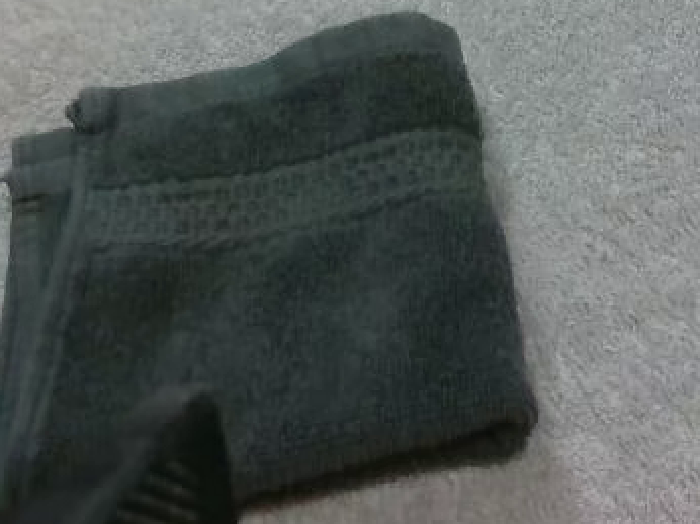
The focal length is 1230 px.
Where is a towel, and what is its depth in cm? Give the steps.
Pixel: (270, 233)
Edges: (2, 316), (497, 226)
Apparent size = sqrt((497 - 2)^2 + (316 - 226)^2) = 503 px
Actual size ≈ 14.4 cm
Distance = focal length * actual size / apparent size = 1230 * 14.4 / 503 = 35.2 cm
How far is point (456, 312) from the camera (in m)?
0.328
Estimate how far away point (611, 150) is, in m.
0.390
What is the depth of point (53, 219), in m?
0.366
